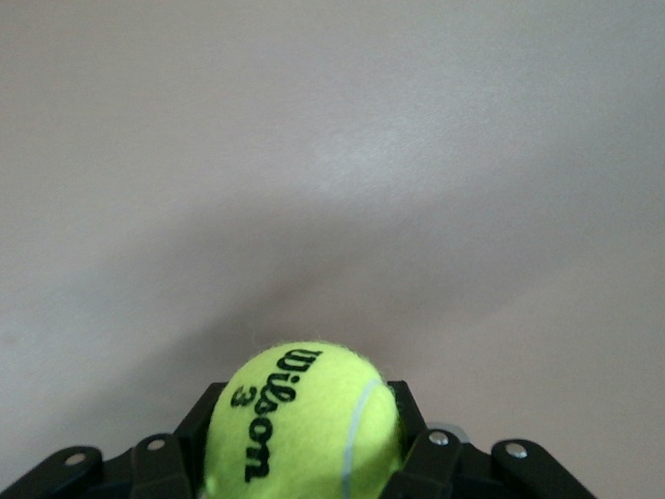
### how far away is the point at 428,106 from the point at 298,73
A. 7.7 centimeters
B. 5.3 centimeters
A.

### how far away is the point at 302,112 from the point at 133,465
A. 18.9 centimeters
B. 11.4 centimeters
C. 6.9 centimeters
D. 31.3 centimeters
A.

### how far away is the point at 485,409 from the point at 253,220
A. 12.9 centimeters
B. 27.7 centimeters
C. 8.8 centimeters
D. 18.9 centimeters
D.

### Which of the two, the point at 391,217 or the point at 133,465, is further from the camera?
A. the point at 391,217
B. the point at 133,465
A.

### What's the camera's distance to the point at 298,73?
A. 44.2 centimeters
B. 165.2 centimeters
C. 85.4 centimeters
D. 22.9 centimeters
D.

